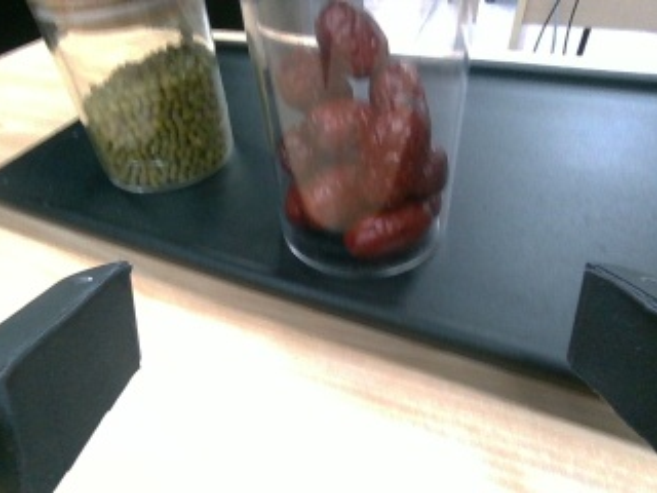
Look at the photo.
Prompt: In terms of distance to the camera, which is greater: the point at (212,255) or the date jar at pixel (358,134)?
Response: That would be the point at (212,255).

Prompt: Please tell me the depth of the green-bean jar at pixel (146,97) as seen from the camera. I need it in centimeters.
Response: I'd estimate 17 cm.

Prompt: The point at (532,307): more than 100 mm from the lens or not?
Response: Yes.

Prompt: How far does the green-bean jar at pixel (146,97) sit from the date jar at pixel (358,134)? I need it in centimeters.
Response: Estimated: 10 cm.

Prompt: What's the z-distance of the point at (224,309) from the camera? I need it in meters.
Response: Somewhere near 0.16 m.

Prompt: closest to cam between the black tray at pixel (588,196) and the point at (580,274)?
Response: The point at (580,274) is nearer.

